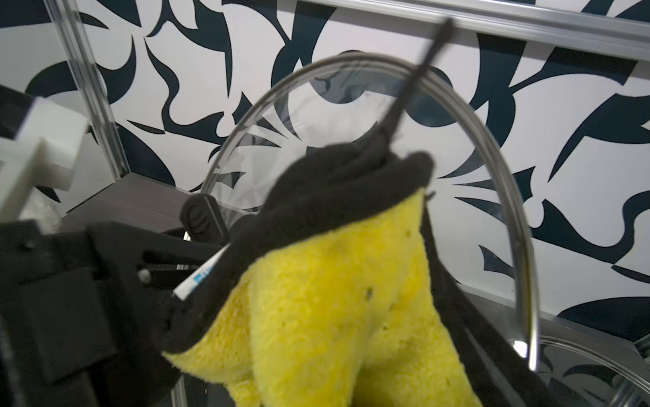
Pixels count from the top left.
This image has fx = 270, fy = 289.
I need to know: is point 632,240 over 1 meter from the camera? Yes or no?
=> No.
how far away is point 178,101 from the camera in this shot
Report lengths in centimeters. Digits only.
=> 52.5
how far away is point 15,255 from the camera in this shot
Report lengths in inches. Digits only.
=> 3.0
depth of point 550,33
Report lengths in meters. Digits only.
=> 0.319
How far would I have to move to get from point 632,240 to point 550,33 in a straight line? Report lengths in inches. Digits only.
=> 13.3
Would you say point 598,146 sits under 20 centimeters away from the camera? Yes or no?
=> No.
